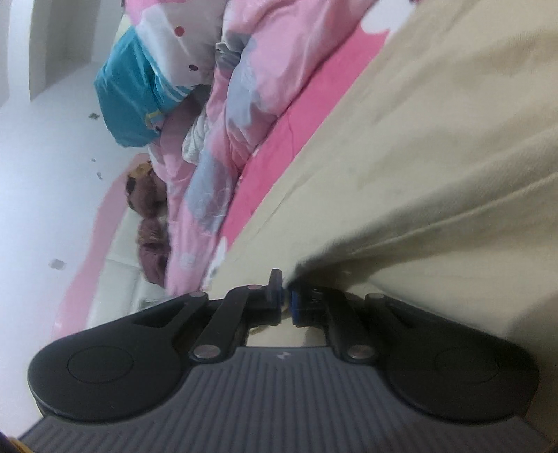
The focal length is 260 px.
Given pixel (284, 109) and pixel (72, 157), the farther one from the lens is pixel (72, 157).
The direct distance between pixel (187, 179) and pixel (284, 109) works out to 19 inches.
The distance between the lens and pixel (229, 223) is 22 inches.
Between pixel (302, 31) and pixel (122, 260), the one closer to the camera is pixel (302, 31).
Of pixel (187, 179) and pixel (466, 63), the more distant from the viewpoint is pixel (187, 179).
